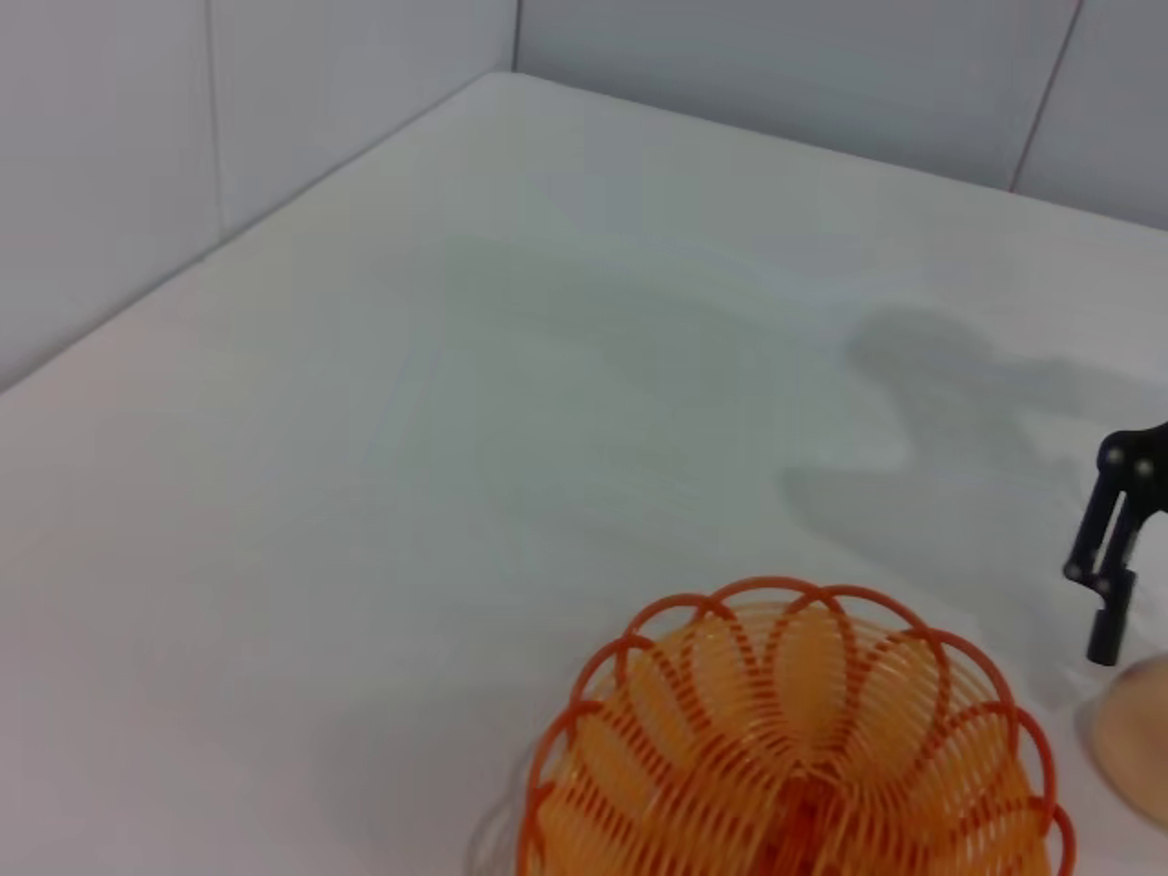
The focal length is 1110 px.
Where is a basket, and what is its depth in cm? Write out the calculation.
Pixel: (796, 756)
Endpoints: (550, 726), (1039, 726)
Apparent size = 1039 - 550 = 489 px
Actual size: about 14.2 cm
Distance from the camera = focal length * actual size / apparent size = 1110 * 14.2 / 489 = 32.2 cm
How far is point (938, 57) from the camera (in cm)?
77.2
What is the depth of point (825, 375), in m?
0.553
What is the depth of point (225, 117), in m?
0.531
